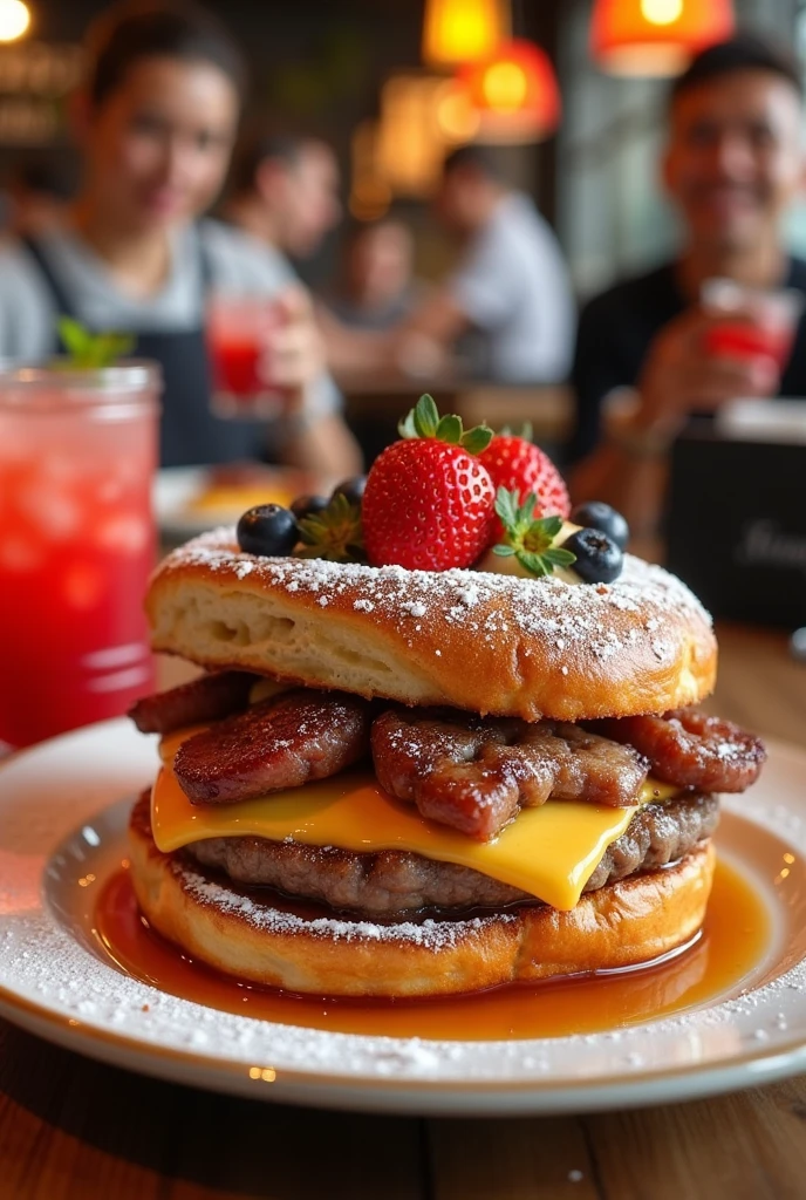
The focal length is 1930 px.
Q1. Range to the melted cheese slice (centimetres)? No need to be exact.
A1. 38 cm.

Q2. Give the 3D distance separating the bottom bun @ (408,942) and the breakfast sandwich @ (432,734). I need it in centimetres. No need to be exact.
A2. 4 cm.

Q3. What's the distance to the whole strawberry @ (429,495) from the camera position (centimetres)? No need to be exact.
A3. 40 cm.

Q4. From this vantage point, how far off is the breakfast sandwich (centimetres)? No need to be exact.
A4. 39 cm.

